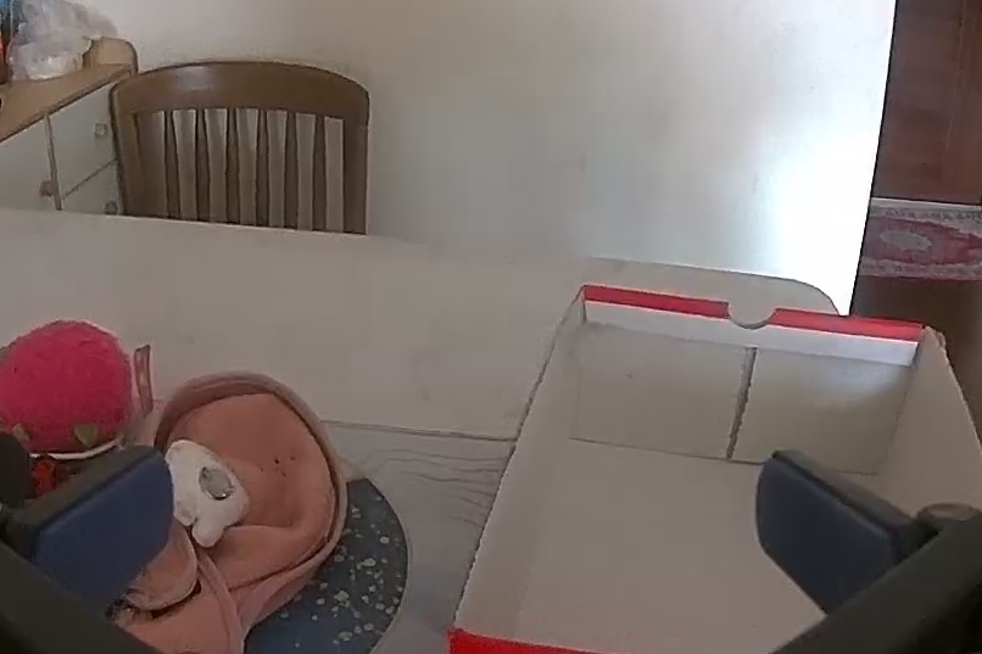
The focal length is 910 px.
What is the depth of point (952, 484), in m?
0.390
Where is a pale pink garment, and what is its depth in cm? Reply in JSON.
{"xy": [194, 603], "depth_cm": 37.7}
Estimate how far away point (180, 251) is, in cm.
82.2
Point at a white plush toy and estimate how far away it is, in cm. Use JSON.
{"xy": [207, 492], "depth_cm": 43.1}
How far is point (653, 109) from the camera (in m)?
1.454
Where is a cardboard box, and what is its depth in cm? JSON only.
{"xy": [620, 581], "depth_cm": 44.1}
